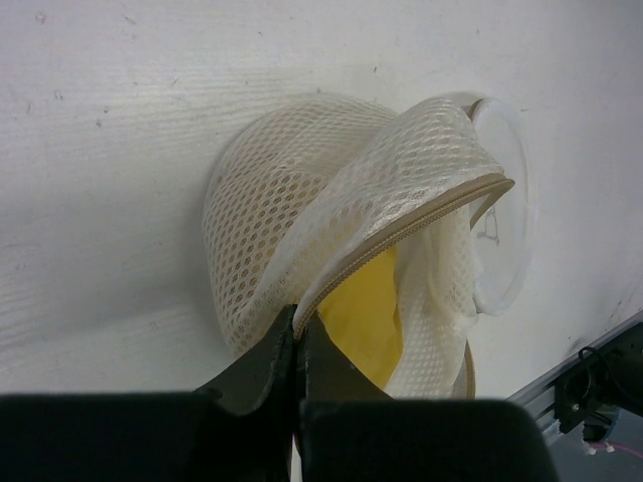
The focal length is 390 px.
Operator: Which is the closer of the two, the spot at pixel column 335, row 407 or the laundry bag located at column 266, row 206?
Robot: Closer: the spot at pixel column 335, row 407
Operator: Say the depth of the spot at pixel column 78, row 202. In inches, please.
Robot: Approximately 7.0 in.
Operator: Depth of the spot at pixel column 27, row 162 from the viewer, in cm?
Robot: About 16.7 cm.
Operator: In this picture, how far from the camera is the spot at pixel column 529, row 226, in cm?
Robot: Around 35.7 cm.
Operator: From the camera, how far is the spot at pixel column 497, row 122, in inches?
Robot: Roughly 12.3 in.
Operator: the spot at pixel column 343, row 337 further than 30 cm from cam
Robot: no
